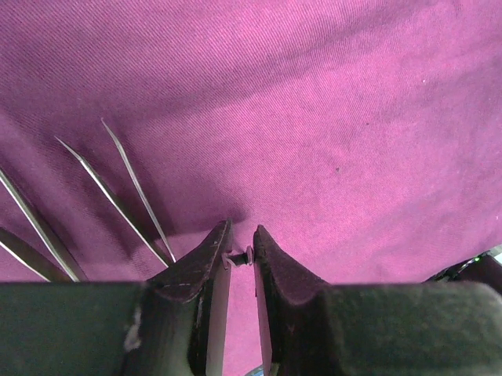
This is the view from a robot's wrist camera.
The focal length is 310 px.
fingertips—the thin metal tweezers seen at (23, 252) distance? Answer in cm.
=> approx. 8.9 centimetres
